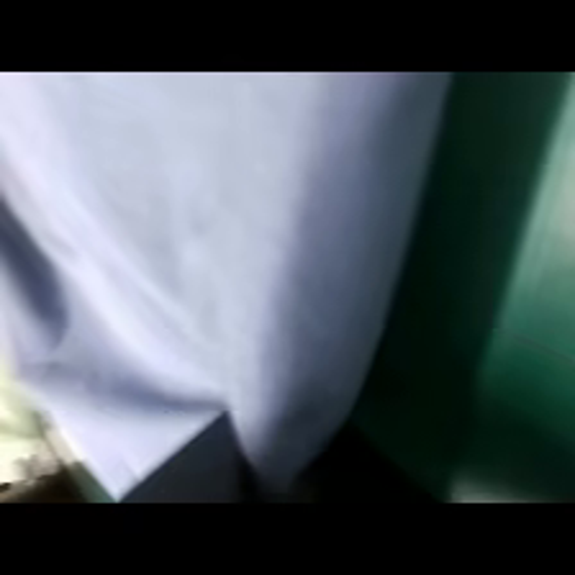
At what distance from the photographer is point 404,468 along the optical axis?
0.389 feet

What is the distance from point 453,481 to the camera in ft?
0.362
